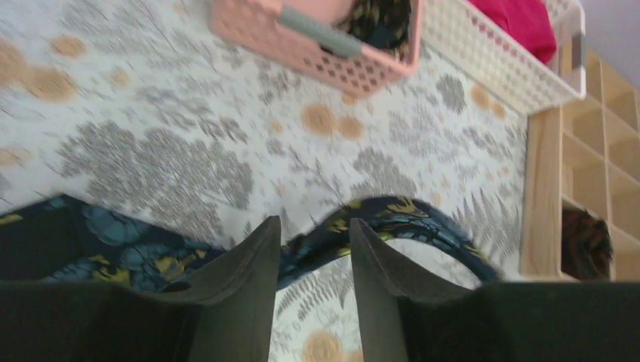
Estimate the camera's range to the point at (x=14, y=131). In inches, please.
9.7

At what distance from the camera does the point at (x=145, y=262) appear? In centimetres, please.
25.5

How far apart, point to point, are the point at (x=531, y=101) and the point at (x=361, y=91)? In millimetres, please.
302

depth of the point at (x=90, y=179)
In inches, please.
10.1

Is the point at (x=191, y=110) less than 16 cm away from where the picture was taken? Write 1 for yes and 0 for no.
0

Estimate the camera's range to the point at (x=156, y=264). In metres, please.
0.257

